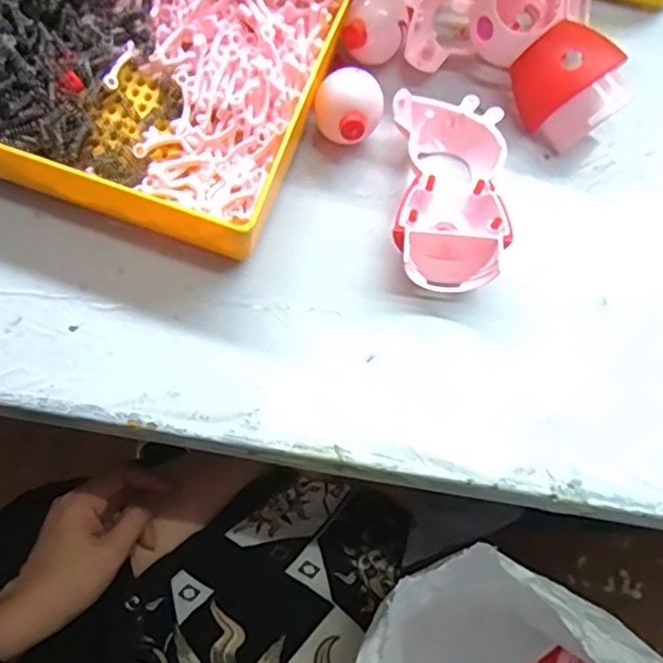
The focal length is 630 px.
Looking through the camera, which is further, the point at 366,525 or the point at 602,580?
the point at 602,580

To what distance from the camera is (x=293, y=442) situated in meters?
0.29

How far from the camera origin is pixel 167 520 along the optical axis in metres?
0.46

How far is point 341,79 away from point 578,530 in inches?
36.26

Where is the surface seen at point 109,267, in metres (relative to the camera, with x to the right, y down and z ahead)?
(-0.111, -0.032, 0.307)

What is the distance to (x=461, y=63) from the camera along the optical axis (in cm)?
36.7

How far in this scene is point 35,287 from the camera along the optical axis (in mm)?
299

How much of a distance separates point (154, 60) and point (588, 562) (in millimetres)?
996

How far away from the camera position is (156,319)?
0.985 feet

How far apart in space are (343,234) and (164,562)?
28.3 centimetres

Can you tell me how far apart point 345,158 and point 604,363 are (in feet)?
0.55

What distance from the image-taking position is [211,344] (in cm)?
29.9

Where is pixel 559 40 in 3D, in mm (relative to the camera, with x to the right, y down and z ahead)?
(111, -143, 339)

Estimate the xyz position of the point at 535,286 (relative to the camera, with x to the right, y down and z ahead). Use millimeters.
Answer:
(100, -21, 329)

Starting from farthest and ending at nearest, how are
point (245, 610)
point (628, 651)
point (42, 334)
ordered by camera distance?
point (245, 610) > point (628, 651) > point (42, 334)

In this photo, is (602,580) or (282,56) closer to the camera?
(282,56)

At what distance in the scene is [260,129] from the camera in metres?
0.32

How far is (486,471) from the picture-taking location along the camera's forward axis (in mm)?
293

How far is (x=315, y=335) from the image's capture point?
307 mm

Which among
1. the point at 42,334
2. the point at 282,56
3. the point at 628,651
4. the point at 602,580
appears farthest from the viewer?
the point at 602,580

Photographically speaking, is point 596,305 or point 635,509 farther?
point 596,305

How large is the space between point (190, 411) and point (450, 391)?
12.5 centimetres

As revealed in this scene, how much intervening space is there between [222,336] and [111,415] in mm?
64
